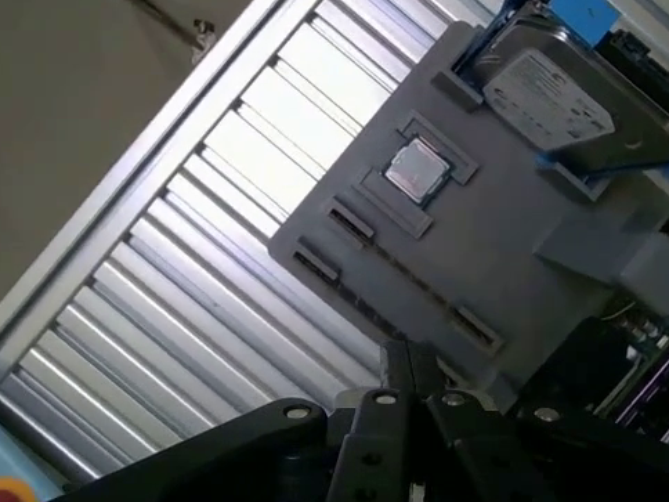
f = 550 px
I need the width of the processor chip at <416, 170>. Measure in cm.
3.6 cm
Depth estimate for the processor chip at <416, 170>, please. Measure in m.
0.357 m
